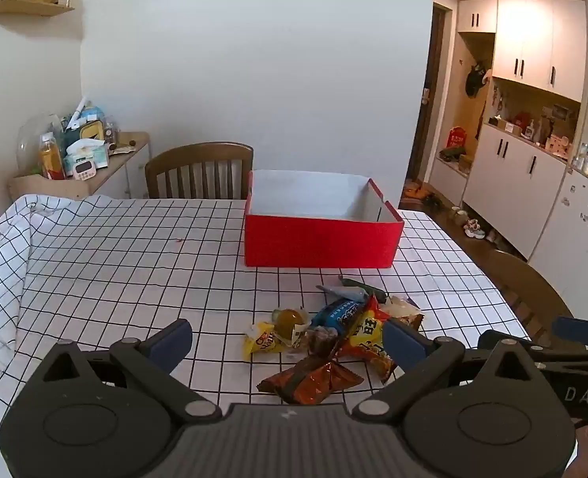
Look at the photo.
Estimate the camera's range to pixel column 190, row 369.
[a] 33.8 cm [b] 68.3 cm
a
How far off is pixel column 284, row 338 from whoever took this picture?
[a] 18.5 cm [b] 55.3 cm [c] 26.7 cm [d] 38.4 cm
d
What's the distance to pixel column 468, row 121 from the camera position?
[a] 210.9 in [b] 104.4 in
b
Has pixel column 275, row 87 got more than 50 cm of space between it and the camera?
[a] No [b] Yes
b
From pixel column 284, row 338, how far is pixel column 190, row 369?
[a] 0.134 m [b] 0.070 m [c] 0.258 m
a
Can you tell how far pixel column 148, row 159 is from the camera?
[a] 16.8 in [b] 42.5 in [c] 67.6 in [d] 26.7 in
b
